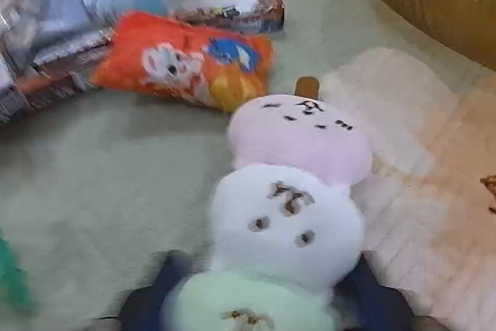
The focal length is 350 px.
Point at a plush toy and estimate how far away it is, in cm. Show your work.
Location: (303, 133)
Opposite edges: (230, 125), (372, 152)
Size in the image = sqrt((372 - 230)^2 + (152 - 125)^2) = 145 px
Physical size ≈ 5.5 cm
Depth = focal length * physical size / size in the image = 350 * 5.5 / 145 = 13.3 cm
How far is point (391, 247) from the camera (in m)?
0.125
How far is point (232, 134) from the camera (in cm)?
13.2
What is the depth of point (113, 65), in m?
0.161
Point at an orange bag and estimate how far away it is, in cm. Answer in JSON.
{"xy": [208, 66], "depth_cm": 15.5}
